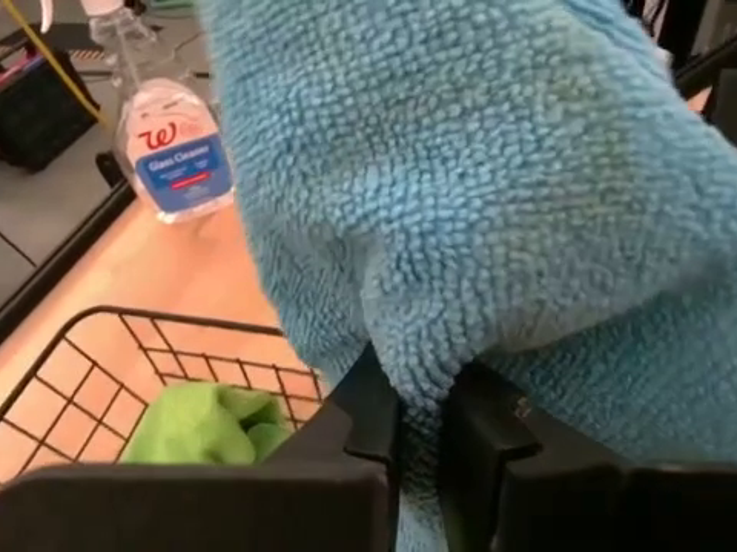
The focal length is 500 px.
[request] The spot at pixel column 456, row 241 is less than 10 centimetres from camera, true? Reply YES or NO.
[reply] YES
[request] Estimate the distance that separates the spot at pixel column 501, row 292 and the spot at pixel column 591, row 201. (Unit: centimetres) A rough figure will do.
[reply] 2
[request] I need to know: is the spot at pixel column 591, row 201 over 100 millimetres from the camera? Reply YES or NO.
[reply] NO
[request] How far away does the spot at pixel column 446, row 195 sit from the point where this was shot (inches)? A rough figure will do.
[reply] 3
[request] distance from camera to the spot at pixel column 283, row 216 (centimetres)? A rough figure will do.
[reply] 9
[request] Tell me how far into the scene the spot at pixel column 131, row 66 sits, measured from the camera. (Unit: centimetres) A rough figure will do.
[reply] 46
